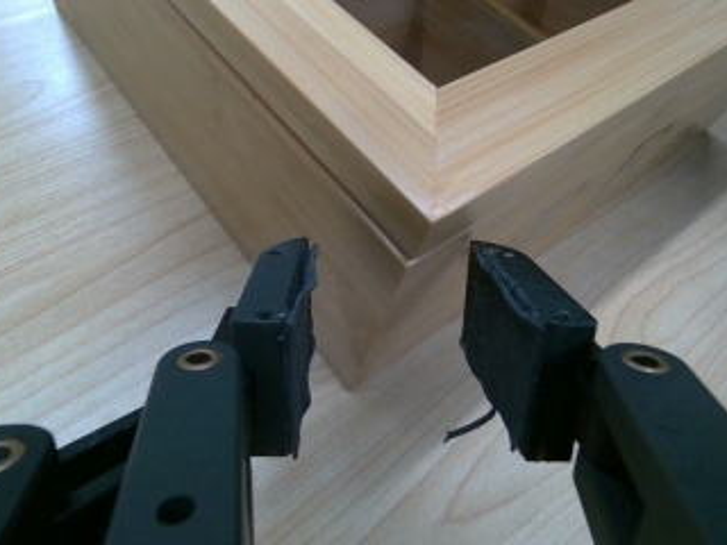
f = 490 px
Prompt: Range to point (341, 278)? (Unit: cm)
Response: I'd say 11.7 cm.

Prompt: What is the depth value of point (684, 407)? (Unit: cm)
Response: Its depth is about 6.1 cm.

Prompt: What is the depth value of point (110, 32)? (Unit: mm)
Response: 176 mm or so.

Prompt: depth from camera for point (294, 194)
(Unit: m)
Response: 0.117 m, roughly.

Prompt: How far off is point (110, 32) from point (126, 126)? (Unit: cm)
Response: Somewhere around 3.5 cm.

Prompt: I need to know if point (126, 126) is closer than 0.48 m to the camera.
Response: Yes.

